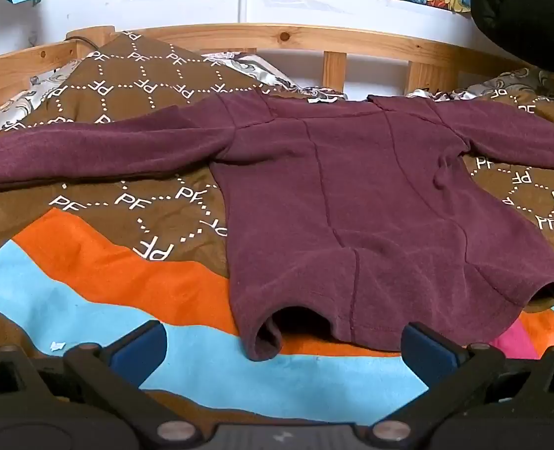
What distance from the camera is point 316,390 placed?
210 millimetres

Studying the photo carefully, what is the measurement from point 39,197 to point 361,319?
0.302m

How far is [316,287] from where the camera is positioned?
24.7cm

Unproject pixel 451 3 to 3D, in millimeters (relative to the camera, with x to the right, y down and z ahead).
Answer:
(416, -538, 691)

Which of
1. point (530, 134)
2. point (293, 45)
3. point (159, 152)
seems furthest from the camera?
point (293, 45)

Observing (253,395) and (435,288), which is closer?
(253,395)

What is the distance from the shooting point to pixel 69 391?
0.075 metres

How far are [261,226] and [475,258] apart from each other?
21.2cm

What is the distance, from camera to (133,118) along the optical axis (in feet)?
1.454

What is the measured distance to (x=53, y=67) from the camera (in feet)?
1.904

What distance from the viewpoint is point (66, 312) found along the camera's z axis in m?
0.236

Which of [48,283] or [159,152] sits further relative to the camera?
[159,152]

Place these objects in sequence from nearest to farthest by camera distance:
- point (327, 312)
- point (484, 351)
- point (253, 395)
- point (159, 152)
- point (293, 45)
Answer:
point (484, 351) → point (253, 395) → point (327, 312) → point (159, 152) → point (293, 45)

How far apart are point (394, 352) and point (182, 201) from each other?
27.6 cm

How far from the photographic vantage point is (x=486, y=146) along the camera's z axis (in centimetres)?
50.1

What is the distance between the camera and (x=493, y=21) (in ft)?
1.571

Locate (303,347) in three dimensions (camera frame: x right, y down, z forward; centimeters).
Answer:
(1.8, 8.3, 23.9)

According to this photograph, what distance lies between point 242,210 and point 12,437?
347mm

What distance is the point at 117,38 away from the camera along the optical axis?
0.537 metres

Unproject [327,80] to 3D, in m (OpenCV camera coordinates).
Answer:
(0.107, -0.311, 0.743)

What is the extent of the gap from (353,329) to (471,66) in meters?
0.752

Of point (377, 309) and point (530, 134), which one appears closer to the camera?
point (377, 309)

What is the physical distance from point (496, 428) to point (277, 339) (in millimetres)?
189
